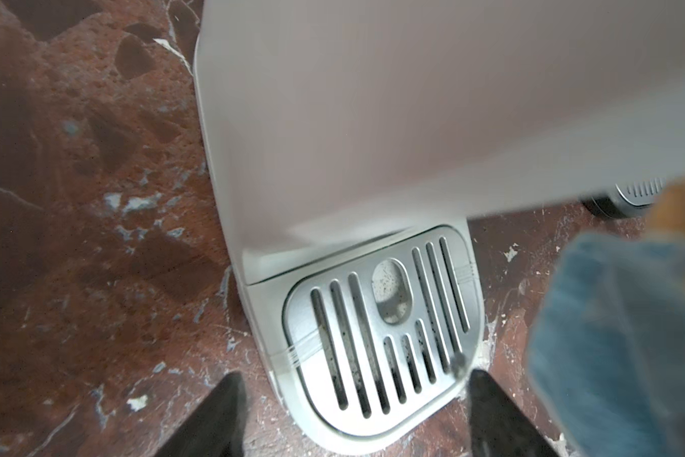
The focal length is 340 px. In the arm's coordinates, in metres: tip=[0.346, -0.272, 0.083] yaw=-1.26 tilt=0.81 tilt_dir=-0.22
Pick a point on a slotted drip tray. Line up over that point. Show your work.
Slotted drip tray: pixel (390, 310)
Spot straight below the gripper: (294, 350)
Error right in the image ≈ 0.048 m
Error up in the image ≈ 0.013 m
Image right, in the arm's axes = (cos(yaw), sin(yaw)) = (cos(-1.26), sin(-1.26)) = (0.306, -0.952)
Image up, in the arm's axes = (-sin(yaw), cos(yaw)) = (0.952, 0.306)
Move = error right × image right + error up × image up = 0.048 × (0.306, -0.952) + 0.013 × (0.952, 0.306) = (0.027, -0.042) m
Goal = tip + move = (0.346, -0.272) + (0.027, -0.042) = (0.373, -0.314) m
Distance to move = √(0.027² + (-0.042)²) = 0.050 m
Lined up before the move (within 0.02 m)? 0.050 ≥ 0.02, so no
